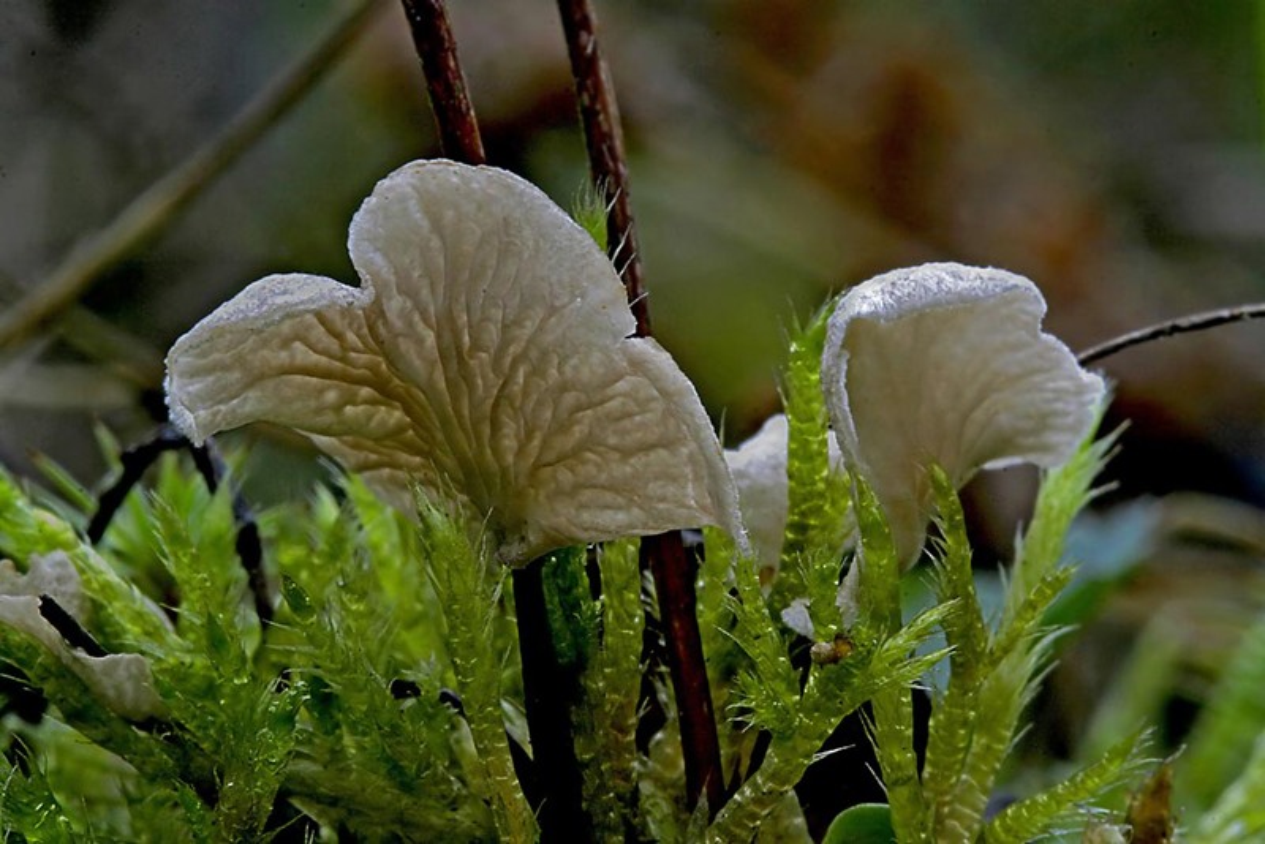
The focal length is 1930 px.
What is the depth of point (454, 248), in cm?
5.2
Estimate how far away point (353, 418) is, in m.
0.057
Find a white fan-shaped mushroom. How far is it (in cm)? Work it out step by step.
Location: (470, 370)
Endpoints: (233, 299), (717, 451)
Apparent span = √((717 − 233)² + (451 − 299)²) = 507 px
True span ≈ 1.4 cm
Depth = focal length × true span / apparent span = 1930 × 1.4 / 507 = 5.3 cm
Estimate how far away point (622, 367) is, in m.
0.052
